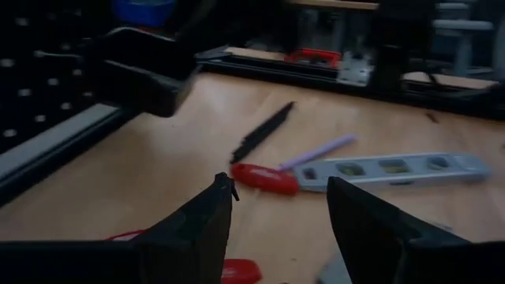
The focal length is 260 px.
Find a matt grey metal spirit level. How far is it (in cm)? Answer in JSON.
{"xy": [434, 169], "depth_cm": 29.2}
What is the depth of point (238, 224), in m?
0.247
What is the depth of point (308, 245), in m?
0.229
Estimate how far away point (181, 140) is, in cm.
35.8
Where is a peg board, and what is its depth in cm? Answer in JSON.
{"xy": [46, 94], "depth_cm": 29.6}
